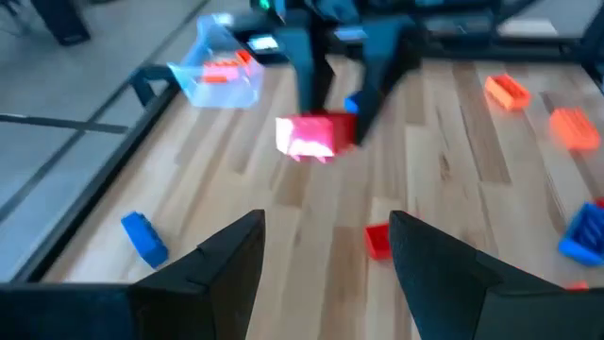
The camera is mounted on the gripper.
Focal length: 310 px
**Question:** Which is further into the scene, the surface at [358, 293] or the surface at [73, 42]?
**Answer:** the surface at [73, 42]

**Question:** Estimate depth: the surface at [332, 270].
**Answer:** 13.2 inches

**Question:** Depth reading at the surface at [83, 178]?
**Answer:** 65.3 inches

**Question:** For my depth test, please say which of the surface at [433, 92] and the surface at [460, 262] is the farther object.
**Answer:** the surface at [433, 92]

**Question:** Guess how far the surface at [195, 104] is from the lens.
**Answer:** 21.0 inches

